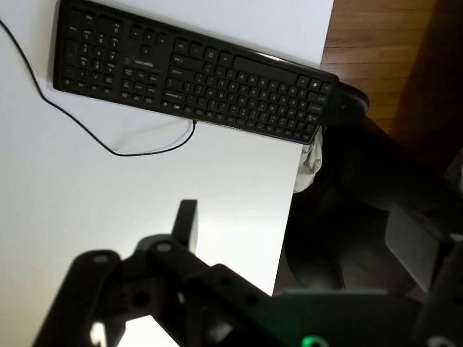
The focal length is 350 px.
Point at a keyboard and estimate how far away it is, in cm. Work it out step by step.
Location: (134, 61)
Edges: (56, 41), (327, 103)
Size in pixels = √((327 − 56)² + (103 − 41)²) = 278 px
Physical size ≈ 44.2 cm
Depth = focal length × physical size / size in pixels = 350 × 44.2 / 278 = 55.6 cm
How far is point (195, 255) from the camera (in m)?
0.111
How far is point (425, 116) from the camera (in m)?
1.587
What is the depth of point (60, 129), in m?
0.589
